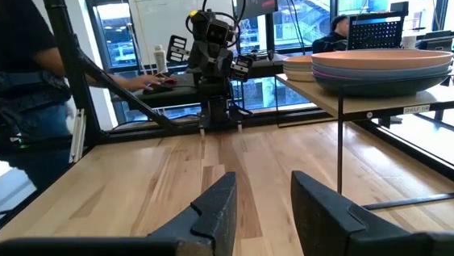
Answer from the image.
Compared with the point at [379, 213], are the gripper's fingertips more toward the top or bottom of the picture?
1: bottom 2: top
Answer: 2: top
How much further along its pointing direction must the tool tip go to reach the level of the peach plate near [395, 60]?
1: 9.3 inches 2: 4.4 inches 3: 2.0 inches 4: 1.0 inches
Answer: 1: 9.3 inches
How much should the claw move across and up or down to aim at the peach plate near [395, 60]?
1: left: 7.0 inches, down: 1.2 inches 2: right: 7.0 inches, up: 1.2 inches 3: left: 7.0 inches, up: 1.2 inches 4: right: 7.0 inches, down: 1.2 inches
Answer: 2: right: 7.0 inches, up: 1.2 inches
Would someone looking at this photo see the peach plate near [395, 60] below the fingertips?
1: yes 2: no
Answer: 2: no
